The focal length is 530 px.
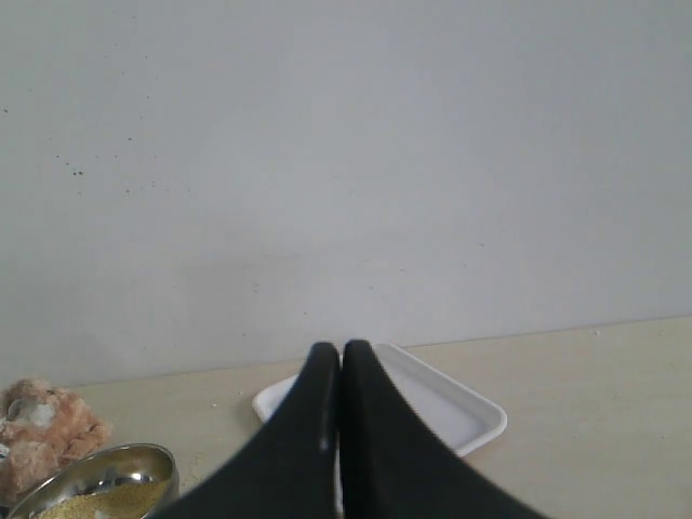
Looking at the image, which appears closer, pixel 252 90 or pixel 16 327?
pixel 252 90

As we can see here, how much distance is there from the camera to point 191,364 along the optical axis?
2.481ft

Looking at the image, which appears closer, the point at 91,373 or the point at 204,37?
the point at 204,37

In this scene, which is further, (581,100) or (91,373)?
(91,373)

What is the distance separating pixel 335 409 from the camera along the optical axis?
0.090 metres

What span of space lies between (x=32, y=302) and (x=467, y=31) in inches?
26.18

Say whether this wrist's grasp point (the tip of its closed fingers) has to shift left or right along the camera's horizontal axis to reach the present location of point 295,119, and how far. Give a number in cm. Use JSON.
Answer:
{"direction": "left", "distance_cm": 5.6}

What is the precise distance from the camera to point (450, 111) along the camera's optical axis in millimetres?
602

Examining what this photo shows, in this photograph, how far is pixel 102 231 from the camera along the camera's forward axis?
0.703m

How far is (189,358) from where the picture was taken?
753mm

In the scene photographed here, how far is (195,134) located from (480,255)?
1.236 ft

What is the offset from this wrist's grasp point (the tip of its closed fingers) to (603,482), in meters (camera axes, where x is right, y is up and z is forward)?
(0.202, -0.160, 0.298)

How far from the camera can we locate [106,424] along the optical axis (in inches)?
24.36

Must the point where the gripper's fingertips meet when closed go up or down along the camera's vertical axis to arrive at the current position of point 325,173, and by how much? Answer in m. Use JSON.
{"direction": "up", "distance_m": 0.108}

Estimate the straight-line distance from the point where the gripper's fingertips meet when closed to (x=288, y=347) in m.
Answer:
0.627

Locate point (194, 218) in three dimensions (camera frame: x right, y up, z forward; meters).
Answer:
(-0.192, 0.022, 0.684)

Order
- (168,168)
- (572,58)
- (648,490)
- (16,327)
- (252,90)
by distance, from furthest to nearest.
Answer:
(16,327), (168,168), (252,90), (572,58), (648,490)

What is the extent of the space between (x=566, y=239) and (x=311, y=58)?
1.186 feet

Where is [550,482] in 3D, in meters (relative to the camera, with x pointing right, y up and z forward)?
(0.165, -0.197, 0.429)

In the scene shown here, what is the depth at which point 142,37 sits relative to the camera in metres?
0.614

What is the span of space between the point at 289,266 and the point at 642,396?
1.360 ft

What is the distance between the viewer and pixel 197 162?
659 mm

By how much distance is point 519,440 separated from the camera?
1.598 feet

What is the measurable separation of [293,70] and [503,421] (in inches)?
16.92

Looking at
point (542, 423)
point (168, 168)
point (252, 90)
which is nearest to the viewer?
point (542, 423)

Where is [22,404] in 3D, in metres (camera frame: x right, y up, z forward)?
(-0.319, -0.167, 0.534)

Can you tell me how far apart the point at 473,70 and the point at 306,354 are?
0.418 meters
